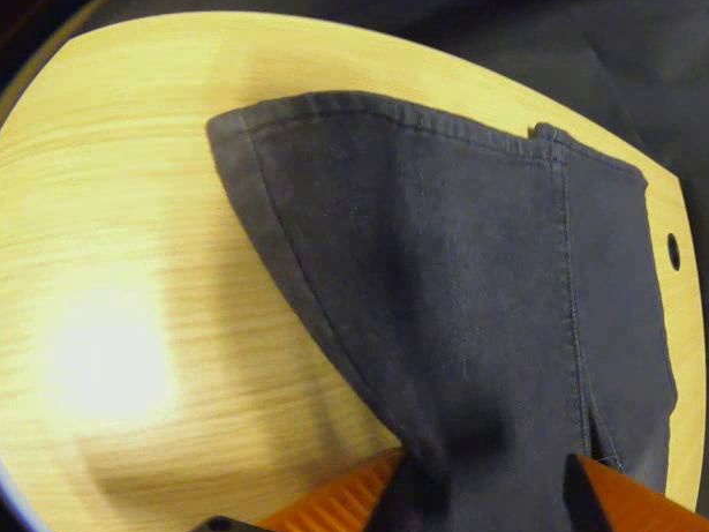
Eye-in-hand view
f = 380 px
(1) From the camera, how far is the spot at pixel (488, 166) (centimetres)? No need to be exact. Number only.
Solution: 20
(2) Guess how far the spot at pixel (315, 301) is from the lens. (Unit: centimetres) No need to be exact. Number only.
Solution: 14
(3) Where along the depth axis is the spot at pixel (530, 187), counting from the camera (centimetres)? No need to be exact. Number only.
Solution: 22
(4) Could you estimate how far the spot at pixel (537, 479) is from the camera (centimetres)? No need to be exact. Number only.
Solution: 16
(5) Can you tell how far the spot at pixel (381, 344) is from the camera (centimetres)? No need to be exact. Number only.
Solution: 15
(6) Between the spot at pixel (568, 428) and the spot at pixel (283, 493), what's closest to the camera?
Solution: spot at pixel (283, 493)
